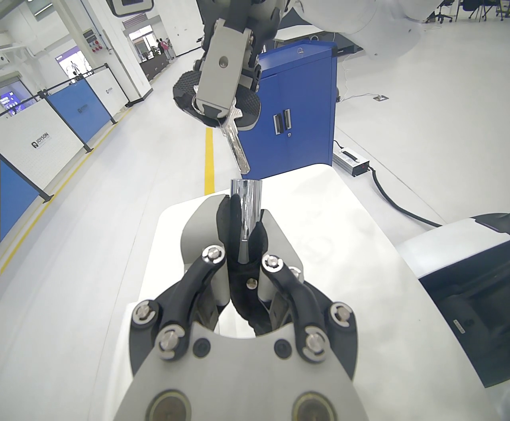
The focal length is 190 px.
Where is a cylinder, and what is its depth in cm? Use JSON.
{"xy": [248, 190], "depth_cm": 10.8}
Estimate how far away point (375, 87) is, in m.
2.213
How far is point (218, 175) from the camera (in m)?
1.802
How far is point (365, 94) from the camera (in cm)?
215.5
